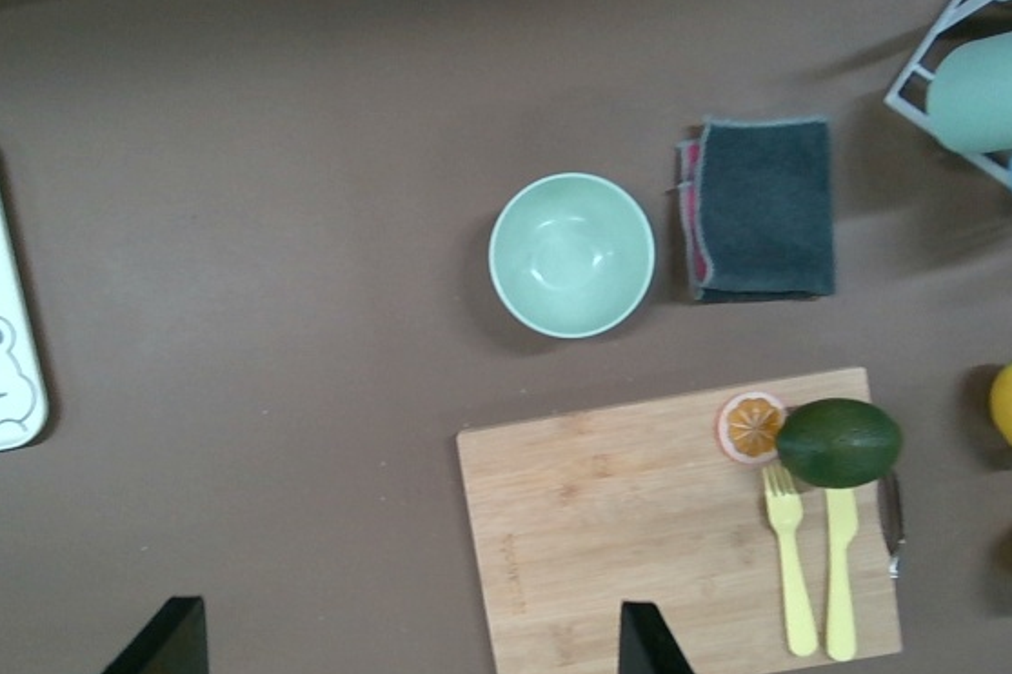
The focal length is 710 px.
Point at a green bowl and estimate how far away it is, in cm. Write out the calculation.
Pixel: (573, 242)
Endpoints: (513, 313), (629, 198)
Size in pixels = √((629 - 513)² + (313 - 198)²) = 163 px
True size ≈ 11.9 cm
Distance = focal length · true size / size in pixels = 710 · 11.9 / 163 = 51.8 cm
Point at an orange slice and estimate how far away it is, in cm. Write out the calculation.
Pixel: (749, 422)
Endpoints: (751, 391), (751, 464)
Size in pixels = 464 - 391 = 73 px
True size ≈ 5.8 cm
Distance = focal length · true size / size in pixels = 710 · 5.8 / 73 = 56.4 cm
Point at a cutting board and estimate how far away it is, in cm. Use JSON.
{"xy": [604, 505], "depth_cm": 56.3}
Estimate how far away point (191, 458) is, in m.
0.587
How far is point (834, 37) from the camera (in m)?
0.549
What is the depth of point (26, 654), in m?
0.602
